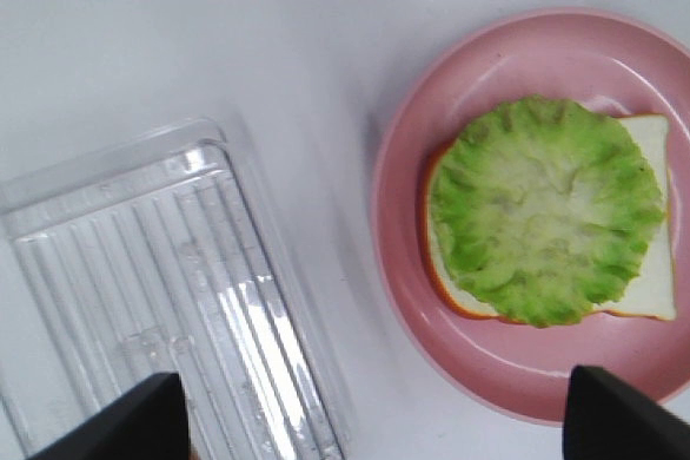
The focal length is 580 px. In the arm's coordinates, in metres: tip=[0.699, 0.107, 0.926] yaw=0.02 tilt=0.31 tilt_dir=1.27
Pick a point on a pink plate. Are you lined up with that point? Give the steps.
Pink plate: pixel (601, 59)
Where the gripper would land: (331, 289)
Gap right in the picture ≈ 0.142 m
Gap up in the picture ≈ 0.124 m
Picture right, in the arm's axes = (cos(yaw), sin(yaw)) = (cos(0.02), sin(0.02)) = (1.000, 0.020)
Picture up, in the arm's axes = (-sin(yaw), cos(yaw)) = (-0.020, 1.000)
Move = gap right × picture right + gap up × picture up = 0.142 × (1.000, 0.020) + 0.124 × (-0.020, 1.000) = (0.140, 0.127) m
New position = tip + move = (0.699, 0.107) + (0.140, 0.127) = (0.839, 0.234) m
Distance to move = √(0.140² + 0.127²) = 0.189 m
Lined up (within 0.02 m)? 0.189 ≥ 0.02, so no
